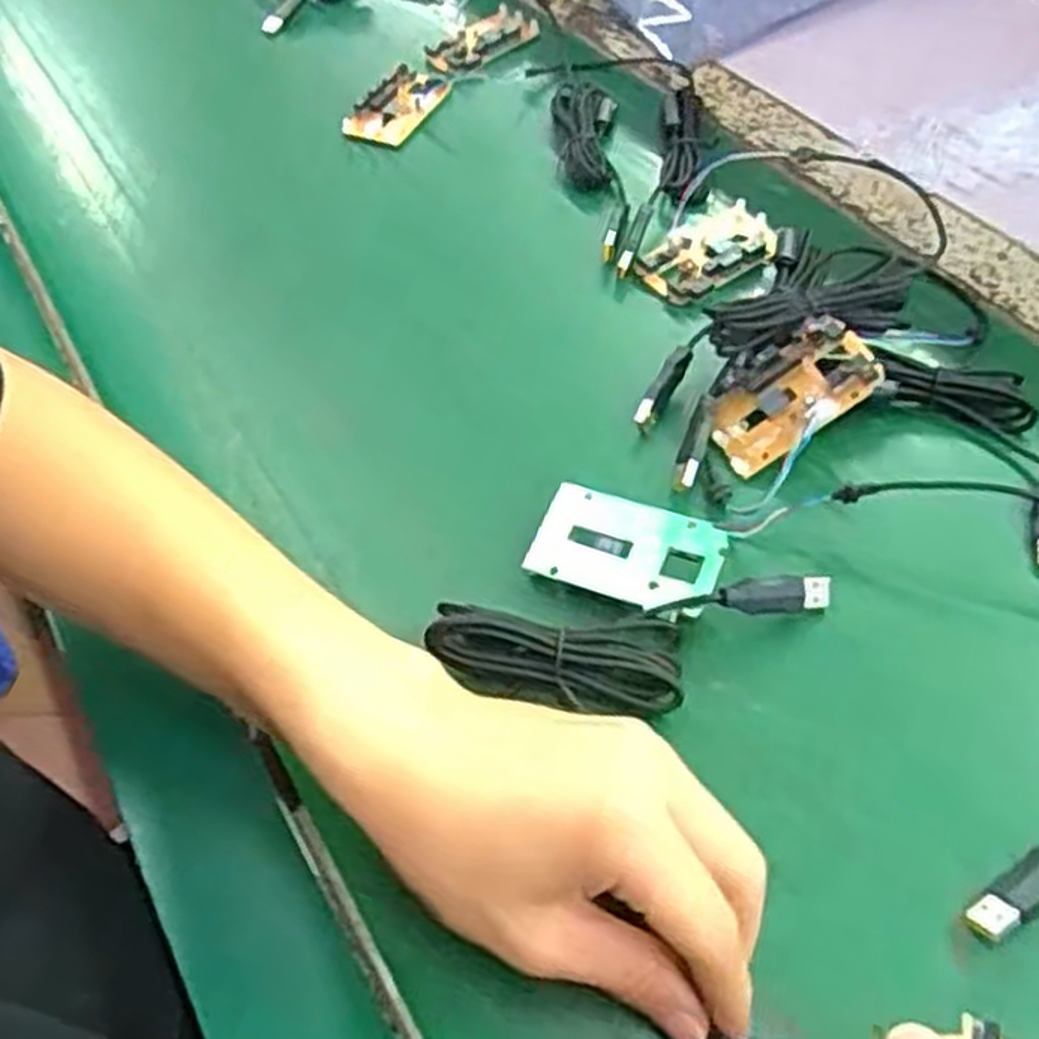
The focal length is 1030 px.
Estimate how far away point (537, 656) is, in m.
0.391
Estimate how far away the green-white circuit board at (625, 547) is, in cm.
43.4
